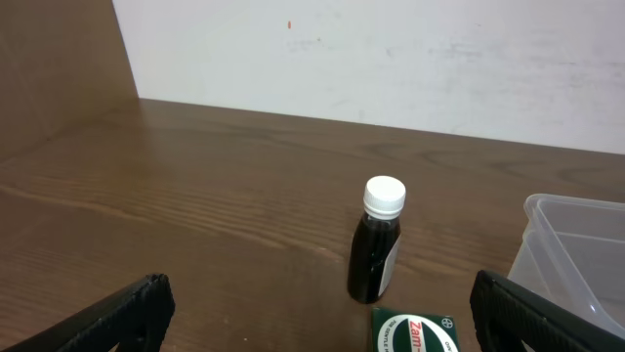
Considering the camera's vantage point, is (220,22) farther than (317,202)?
Yes

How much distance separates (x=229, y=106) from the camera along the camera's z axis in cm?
66.6

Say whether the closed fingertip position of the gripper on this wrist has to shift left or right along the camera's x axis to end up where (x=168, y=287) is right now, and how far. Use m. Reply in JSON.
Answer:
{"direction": "left", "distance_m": 0.044}

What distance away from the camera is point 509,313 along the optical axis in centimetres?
7.0

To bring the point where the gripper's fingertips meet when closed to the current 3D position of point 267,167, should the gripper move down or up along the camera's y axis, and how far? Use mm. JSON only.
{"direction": "up", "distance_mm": 48}

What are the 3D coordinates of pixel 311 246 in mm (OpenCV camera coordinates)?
(-5, 74, 337)

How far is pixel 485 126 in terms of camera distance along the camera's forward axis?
0.56 m

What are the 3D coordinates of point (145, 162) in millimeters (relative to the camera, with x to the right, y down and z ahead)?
(-256, -21, 474)

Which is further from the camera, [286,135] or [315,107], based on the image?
[315,107]

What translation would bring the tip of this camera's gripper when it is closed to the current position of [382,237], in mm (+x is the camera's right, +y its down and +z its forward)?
(52, 12, 148)

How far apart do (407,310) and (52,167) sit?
0.52 metres

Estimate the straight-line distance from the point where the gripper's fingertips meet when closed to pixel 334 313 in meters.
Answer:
0.20

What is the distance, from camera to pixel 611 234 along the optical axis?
0.26m

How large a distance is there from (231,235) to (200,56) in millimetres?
430

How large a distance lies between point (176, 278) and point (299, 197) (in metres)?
0.17

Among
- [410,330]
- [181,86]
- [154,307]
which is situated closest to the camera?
[154,307]

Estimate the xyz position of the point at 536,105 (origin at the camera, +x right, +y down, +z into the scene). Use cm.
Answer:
(36.7, -11.9, 52.1)

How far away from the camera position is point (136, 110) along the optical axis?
65.1 centimetres

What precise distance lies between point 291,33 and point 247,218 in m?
0.36

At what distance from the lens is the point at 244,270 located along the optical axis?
1.010 feet

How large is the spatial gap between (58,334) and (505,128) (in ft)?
2.08

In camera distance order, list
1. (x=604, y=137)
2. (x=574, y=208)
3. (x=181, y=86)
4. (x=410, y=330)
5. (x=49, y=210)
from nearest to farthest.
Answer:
(x=410, y=330), (x=574, y=208), (x=49, y=210), (x=604, y=137), (x=181, y=86)

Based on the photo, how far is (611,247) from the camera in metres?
0.26

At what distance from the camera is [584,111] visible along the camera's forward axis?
50.9cm

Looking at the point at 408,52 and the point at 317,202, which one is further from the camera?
the point at 408,52

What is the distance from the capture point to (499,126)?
55.4 centimetres

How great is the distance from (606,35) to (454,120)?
22.9 cm
